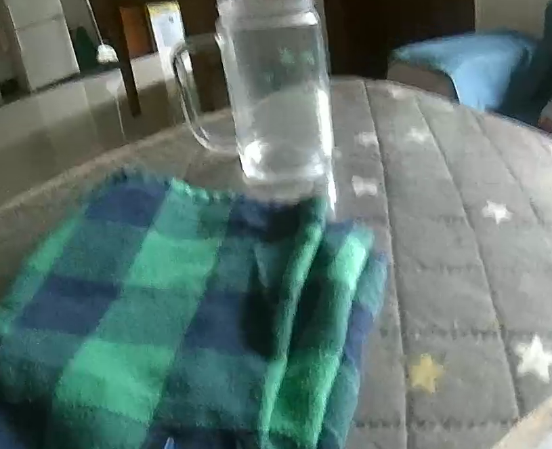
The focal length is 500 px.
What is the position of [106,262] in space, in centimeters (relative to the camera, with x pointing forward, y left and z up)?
(25.9, 9.1, -1.9)

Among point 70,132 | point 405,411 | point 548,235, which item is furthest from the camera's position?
point 70,132

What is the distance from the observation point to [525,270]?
30.7 cm

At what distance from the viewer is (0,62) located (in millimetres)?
4016

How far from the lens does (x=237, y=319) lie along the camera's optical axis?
0.228 m

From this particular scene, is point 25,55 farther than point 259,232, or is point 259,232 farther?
point 25,55

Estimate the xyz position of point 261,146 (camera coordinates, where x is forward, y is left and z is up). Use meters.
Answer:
(0.430, 0.012, 0.068)

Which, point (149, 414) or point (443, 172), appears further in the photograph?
point (443, 172)

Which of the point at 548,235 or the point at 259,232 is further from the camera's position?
the point at 548,235

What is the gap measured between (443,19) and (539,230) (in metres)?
2.215

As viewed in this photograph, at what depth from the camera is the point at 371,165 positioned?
0.446 meters

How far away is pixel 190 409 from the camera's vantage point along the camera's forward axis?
0.592 feet

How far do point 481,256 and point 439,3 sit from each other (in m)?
2.270

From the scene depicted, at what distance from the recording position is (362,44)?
8.687ft

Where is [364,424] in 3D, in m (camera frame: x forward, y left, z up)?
(0.219, -0.043, -0.091)

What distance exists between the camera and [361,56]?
267.7 centimetres

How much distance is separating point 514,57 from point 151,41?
3.697 m

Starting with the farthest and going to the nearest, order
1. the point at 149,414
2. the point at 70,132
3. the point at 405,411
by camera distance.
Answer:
the point at 70,132
the point at 405,411
the point at 149,414

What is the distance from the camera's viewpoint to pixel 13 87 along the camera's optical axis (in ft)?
13.652

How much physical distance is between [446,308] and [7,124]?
391.0cm

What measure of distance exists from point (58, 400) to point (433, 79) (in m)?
1.310

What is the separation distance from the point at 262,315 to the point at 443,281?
5.27 inches

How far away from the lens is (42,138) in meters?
2.923
